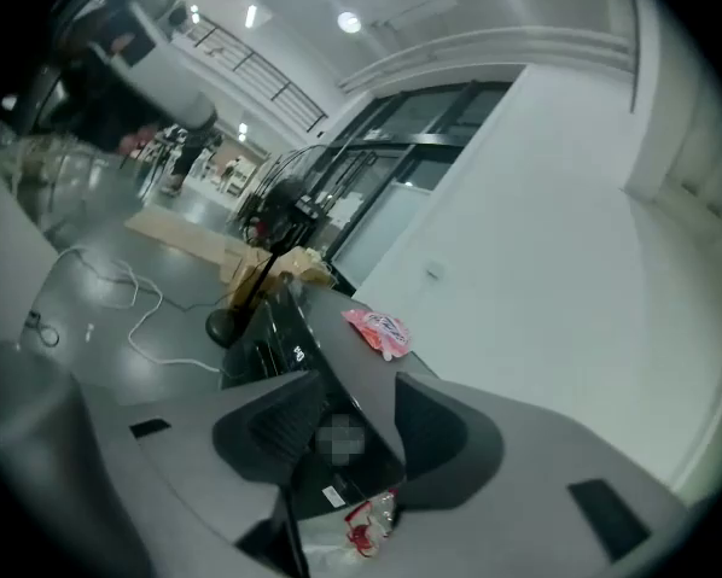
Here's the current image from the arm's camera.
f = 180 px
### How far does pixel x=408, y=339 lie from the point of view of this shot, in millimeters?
about 590mm

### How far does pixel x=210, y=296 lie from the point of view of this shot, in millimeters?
about 1229mm

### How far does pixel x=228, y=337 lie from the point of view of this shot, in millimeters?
about 1019mm

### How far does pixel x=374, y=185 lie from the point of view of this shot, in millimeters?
about 2162mm

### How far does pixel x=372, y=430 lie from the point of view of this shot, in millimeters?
about 221mm

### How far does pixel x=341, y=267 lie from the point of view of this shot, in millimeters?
about 2010mm

